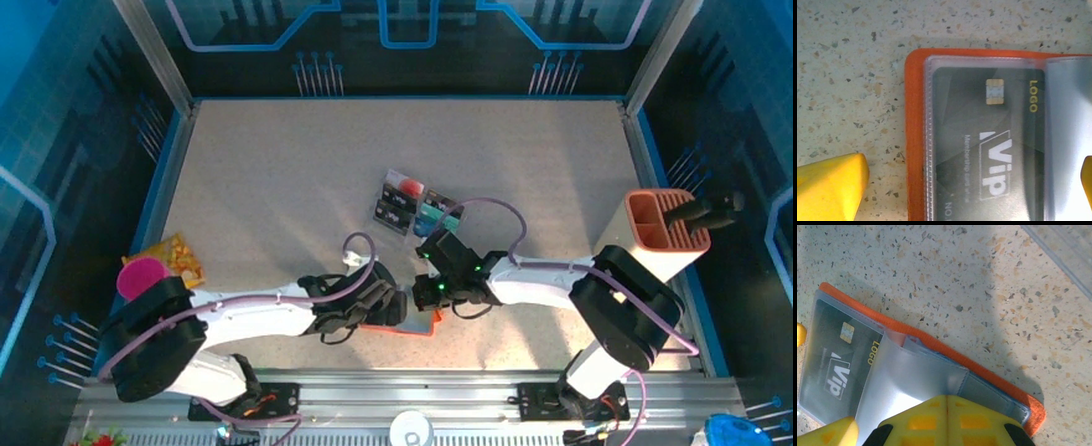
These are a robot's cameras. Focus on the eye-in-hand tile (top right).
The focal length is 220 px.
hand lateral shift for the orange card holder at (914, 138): 2.7 centimeters left
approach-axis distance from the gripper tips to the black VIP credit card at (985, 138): 1.1 centimeters
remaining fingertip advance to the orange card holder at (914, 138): 0.9 centimeters
